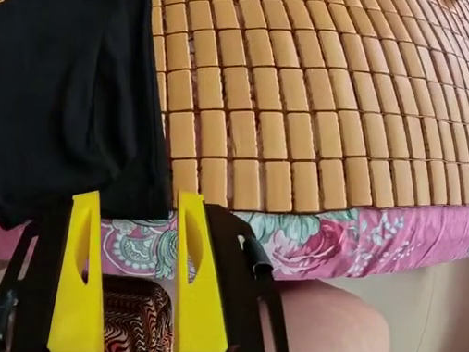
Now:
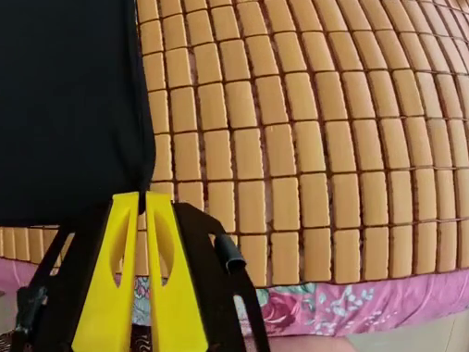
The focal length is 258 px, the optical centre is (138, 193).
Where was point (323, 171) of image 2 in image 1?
[354, 110]
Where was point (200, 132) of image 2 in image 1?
[248, 68]
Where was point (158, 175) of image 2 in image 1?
[209, 103]
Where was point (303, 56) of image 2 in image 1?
[331, 20]
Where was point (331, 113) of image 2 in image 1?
[356, 66]
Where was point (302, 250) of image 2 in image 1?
[345, 177]
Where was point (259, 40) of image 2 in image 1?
[295, 3]
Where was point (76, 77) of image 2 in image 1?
[117, 11]
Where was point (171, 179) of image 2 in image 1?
[222, 107]
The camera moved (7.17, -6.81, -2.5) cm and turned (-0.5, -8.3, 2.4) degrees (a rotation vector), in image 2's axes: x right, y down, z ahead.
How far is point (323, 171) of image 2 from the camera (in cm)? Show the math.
Same point in image 1: (354, 110)
Lens distortion: too large to triangulate
Depth ≈ 17.4 cm
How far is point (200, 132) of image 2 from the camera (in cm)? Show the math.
Same point in image 1: (248, 68)
Lens distortion: too large to triangulate
Depth ≈ 21.7 cm
